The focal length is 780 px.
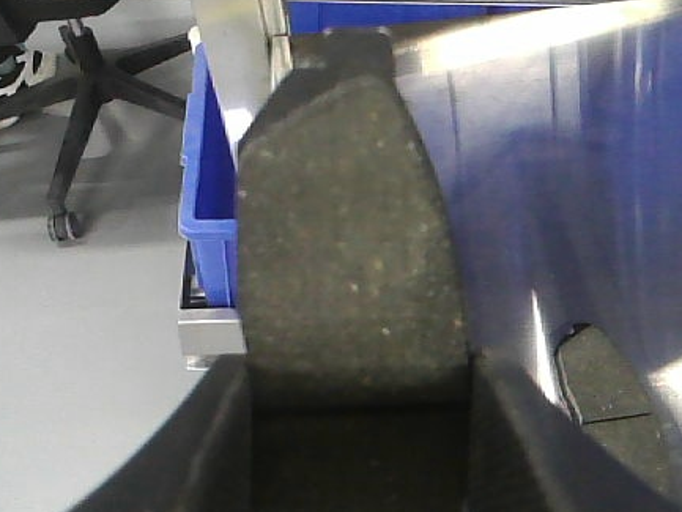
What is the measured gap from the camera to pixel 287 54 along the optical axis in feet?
1.859

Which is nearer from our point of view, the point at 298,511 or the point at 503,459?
the point at 503,459

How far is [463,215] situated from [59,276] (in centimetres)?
118.0

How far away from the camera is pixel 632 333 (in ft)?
1.254

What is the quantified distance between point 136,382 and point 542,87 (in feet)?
3.223

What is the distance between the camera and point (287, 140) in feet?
0.366

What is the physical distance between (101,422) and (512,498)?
126.6 centimetres

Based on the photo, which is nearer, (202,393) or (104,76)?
(202,393)

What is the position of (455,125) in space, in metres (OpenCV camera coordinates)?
(0.074, -0.084, 0.493)

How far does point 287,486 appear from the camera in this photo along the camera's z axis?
0.120 metres

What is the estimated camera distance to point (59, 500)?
1.199 m

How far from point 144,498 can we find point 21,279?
4.912 ft

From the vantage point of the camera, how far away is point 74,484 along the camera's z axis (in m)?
1.210

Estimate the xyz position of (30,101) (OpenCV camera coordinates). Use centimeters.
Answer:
(-64.0, -32.0, 161.8)

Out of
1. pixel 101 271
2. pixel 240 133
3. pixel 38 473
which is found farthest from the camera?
pixel 101 271

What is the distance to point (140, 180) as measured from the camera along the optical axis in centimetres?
160.1

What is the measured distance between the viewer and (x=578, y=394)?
359mm

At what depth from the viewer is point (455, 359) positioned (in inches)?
4.59

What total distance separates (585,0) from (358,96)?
20.64 inches

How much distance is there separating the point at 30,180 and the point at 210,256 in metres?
0.907

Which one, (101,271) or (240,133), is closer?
(240,133)

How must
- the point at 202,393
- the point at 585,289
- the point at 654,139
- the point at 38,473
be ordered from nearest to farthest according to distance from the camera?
the point at 202,393, the point at 585,289, the point at 654,139, the point at 38,473

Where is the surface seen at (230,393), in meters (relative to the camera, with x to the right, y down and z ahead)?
(-0.015, 0.018, 0.107)
